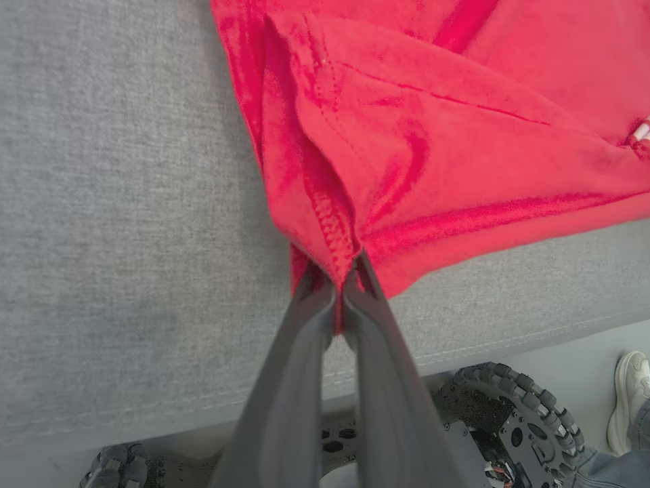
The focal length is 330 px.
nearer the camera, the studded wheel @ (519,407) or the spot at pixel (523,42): The spot at pixel (523,42).
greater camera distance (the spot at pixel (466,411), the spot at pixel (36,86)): The spot at pixel (466,411).
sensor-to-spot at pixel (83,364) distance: 102mm.
